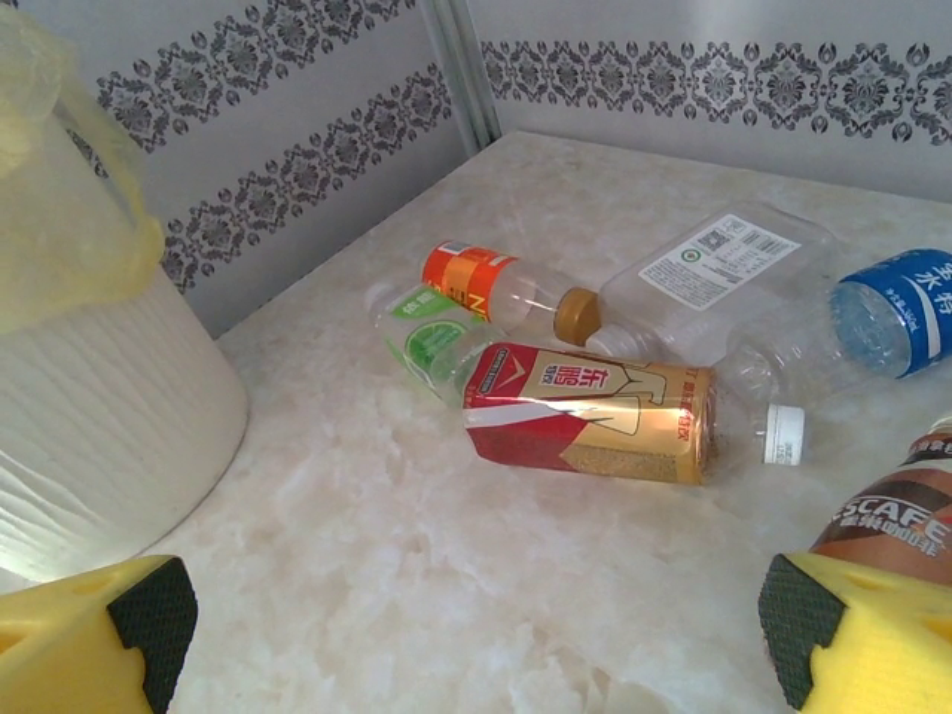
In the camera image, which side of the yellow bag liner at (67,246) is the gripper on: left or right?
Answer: Right
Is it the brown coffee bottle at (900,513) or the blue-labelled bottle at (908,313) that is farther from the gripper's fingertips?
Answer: The blue-labelled bottle
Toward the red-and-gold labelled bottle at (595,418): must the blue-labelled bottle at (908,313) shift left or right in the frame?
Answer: Left
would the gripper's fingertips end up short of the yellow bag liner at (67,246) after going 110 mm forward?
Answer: Yes
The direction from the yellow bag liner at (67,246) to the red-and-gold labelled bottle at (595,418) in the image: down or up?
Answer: Down
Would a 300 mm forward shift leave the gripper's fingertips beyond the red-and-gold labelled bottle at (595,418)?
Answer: Yes
